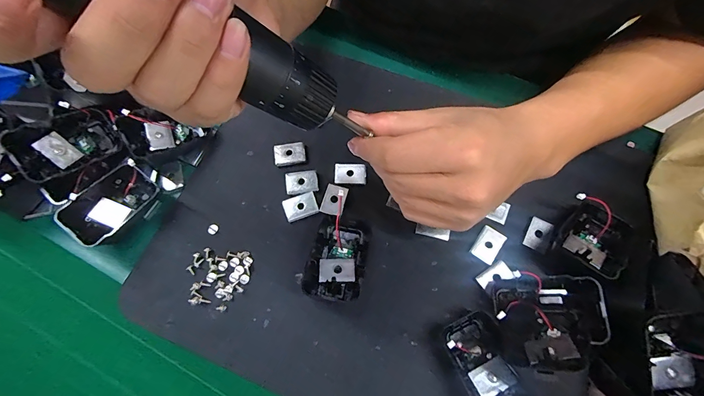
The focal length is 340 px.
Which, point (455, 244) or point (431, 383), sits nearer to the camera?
point (431, 383)

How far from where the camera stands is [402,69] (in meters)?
0.359

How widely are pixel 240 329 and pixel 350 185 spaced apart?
0.484 ft

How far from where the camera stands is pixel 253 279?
0.930 ft

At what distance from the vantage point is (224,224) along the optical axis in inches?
11.84

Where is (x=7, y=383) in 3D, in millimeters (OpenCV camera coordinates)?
(-1154, 623, 1149)

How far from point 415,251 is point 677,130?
0.795 ft

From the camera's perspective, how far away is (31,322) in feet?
4.089

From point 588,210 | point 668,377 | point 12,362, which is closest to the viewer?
point 668,377

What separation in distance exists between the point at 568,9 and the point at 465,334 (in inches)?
9.50

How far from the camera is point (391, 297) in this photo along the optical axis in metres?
0.276

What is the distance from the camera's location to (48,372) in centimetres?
125.8

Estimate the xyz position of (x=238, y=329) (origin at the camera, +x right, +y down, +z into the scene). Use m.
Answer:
(-0.090, 0.104, 0.272)

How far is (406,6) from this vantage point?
29.9 cm

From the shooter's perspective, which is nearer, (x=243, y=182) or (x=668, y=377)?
(x=668, y=377)

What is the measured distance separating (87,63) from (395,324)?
24.5 cm

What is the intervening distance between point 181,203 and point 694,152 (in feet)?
1.384

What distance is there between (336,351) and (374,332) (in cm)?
3.2

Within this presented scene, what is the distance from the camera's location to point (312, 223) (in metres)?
0.297

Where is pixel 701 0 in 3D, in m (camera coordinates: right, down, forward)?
(0.224, -0.127, 0.220)

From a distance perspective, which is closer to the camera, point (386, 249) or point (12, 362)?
point (386, 249)

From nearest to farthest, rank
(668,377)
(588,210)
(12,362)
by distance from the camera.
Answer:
(668,377) < (588,210) < (12,362)

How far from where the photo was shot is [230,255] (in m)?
0.289
